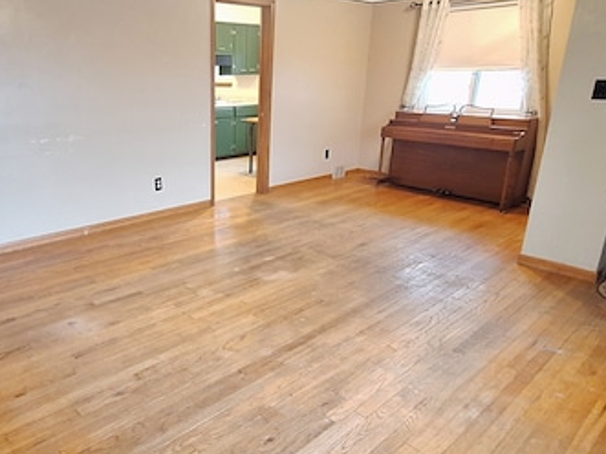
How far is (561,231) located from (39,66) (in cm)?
385

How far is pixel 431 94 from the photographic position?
5.80 meters

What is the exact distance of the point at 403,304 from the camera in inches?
116

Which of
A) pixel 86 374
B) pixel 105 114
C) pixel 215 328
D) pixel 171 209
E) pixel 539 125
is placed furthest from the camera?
pixel 539 125

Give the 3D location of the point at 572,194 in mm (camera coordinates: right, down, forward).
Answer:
(1688, -223, 3488)

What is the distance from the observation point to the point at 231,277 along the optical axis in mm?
3103

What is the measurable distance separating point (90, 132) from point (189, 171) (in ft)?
3.56

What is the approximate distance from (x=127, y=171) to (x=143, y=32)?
1.18 meters

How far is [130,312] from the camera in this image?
2542mm

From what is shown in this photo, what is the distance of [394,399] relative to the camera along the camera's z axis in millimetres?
2097

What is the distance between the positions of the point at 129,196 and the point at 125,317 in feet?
5.61

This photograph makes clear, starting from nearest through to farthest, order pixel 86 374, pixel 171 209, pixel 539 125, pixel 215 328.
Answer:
pixel 86 374 → pixel 215 328 → pixel 171 209 → pixel 539 125

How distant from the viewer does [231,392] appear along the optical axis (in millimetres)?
2001

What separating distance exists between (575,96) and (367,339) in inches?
83.4

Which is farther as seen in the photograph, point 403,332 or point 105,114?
point 105,114

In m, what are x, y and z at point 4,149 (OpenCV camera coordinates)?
(-2.20, -0.57, 2.98)

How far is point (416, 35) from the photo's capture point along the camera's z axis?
5699mm

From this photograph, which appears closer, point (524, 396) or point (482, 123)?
point (524, 396)

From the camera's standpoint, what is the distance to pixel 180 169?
4.24m

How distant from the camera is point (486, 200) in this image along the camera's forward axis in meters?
5.35

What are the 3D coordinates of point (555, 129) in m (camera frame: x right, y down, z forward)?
(1.59, -0.66, 3.47)

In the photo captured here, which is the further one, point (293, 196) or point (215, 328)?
point (293, 196)

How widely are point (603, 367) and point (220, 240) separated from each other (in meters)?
2.46
